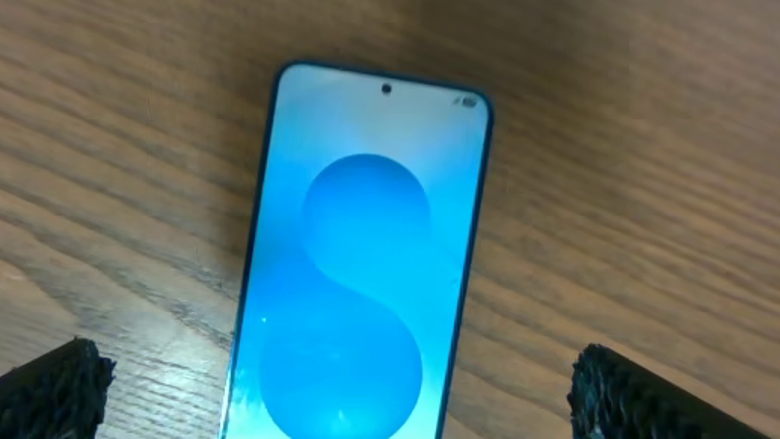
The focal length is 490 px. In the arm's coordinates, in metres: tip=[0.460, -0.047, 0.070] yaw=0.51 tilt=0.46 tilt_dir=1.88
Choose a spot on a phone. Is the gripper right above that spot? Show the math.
Phone: pixel (377, 136)
Going straight down, the gripper lands at: (321, 304)
Offset right in the image ≈ 0.017 m
Offset up in the image ≈ 0.053 m
Image right, in the arm's axes = (cos(yaw), sin(yaw)) = (cos(0.51), sin(0.51)) = (0.873, 0.488)
Image up, in the arm's axes = (-sin(yaw), cos(yaw)) = (-0.488, 0.873)
Move = offset right × image right + offset up × image up = 0.017 × (0.873, 0.488) + 0.053 × (-0.488, 0.873) = (-0.011, 0.055) m
Target = tip + move = (0.460, -0.047) + (-0.011, 0.055) = (0.449, 0.008) m
Distance to move = √((-0.011)² + 0.055²) = 0.056 m
Lined up (within 0.02 m)? 0.056 ≥ 0.02, so no
